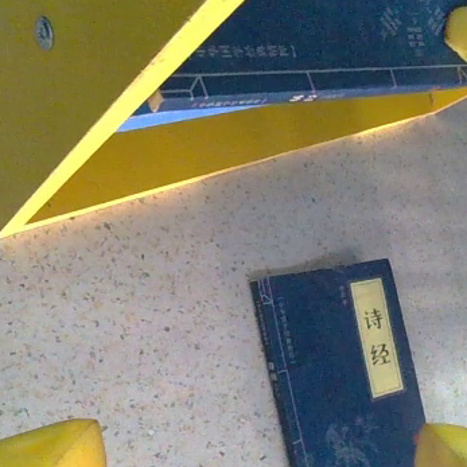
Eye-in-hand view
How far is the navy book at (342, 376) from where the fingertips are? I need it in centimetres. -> Roughly 31 centimetres.
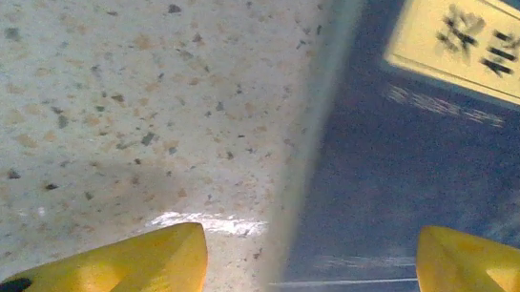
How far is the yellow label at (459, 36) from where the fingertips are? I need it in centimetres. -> Roughly 8 centimetres.
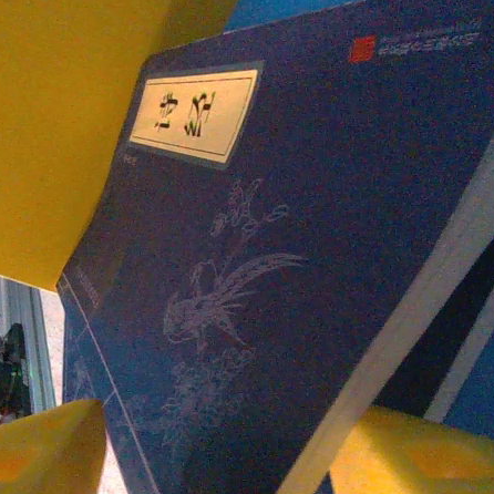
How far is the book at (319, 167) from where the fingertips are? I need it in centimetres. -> Roughly 6 centimetres.
